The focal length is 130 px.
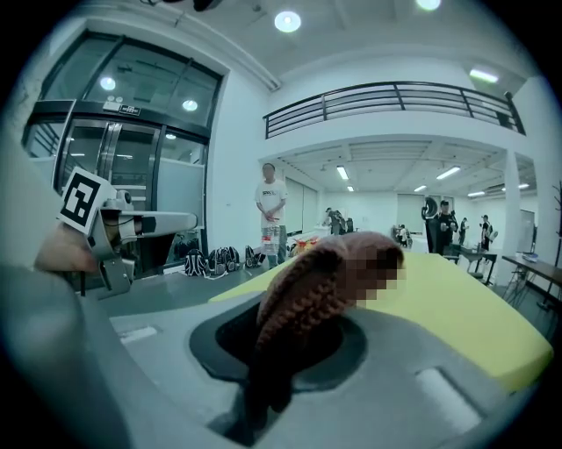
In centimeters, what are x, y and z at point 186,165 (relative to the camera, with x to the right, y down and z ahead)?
(-174.5, -112.4, 198.6)

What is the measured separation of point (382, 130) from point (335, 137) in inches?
31.05

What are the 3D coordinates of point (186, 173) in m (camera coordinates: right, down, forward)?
(-1.739, -0.977, 2.011)

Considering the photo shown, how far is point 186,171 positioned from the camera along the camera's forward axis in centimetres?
200.9

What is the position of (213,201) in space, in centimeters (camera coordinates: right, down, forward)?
(-124.7, -46.6, 223.5)

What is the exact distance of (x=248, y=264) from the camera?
2409mm

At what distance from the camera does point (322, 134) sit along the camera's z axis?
209.5 centimetres

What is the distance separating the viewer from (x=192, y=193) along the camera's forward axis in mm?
2162

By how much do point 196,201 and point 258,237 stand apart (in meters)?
1.632

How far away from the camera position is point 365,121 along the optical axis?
1.630 m

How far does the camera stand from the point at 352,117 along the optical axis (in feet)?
5.680

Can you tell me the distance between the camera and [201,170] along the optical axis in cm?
223.4

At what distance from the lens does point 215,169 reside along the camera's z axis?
86.07 inches

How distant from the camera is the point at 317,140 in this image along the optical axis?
2177 mm
